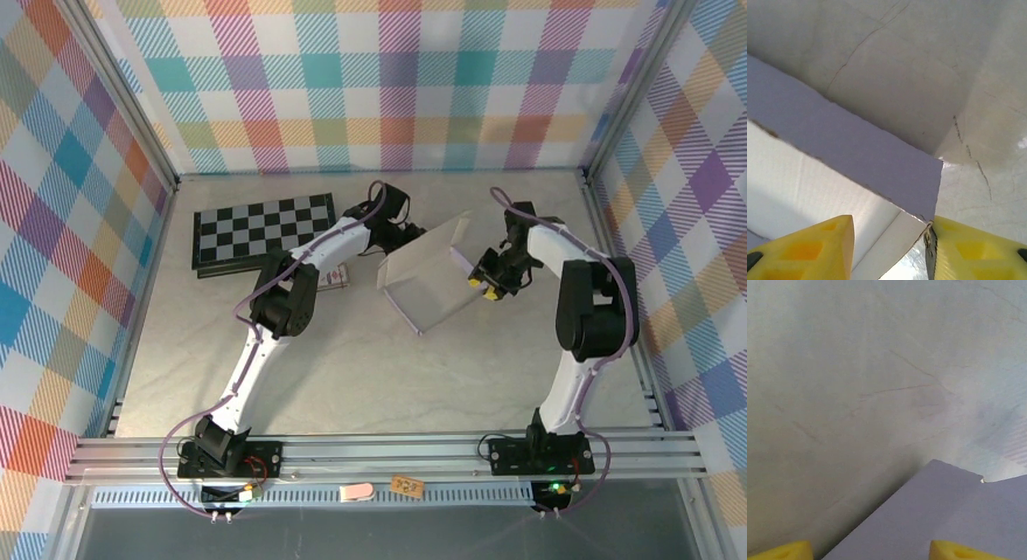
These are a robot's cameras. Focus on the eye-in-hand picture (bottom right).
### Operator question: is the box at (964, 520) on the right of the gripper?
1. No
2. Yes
2.

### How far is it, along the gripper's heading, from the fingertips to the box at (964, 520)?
19mm

